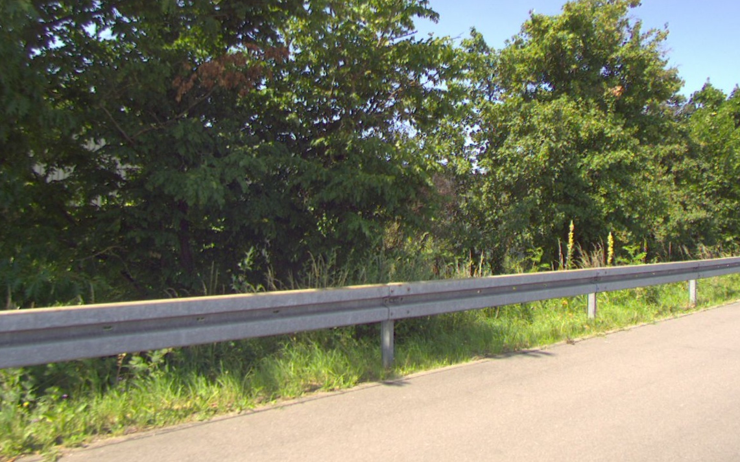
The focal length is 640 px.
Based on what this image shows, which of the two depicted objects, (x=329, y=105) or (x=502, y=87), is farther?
(x=502, y=87)

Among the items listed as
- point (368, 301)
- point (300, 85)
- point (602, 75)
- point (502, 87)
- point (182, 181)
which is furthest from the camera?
point (602, 75)

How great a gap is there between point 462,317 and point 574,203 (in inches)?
257

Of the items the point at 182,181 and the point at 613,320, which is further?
the point at 613,320

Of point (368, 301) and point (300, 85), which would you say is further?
point (300, 85)

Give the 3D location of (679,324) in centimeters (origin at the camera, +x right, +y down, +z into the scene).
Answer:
(401, 118, 894)

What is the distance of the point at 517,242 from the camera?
46.3 ft

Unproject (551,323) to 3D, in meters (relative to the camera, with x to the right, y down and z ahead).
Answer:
(2.27, 1.12, 8.47)

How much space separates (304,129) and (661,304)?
6.18 meters

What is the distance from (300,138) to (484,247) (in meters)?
5.34

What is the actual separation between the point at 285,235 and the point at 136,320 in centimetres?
308

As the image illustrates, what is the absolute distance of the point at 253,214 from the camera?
911cm

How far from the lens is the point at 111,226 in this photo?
8327mm

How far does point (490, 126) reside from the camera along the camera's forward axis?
14.0m

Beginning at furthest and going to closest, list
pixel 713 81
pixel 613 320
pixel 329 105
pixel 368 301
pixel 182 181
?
pixel 713 81 → pixel 329 105 → pixel 613 320 → pixel 182 181 → pixel 368 301

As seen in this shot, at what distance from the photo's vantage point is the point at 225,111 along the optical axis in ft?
32.5

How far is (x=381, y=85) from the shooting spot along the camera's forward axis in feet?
34.5

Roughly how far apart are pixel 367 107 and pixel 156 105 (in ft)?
11.5

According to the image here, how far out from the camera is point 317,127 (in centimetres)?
1050

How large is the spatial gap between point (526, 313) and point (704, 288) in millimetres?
6386

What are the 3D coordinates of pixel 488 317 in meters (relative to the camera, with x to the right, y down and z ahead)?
(1.59, 1.13, 9.00)

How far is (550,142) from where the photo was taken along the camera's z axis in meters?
13.0

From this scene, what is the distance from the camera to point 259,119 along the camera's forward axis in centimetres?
1013
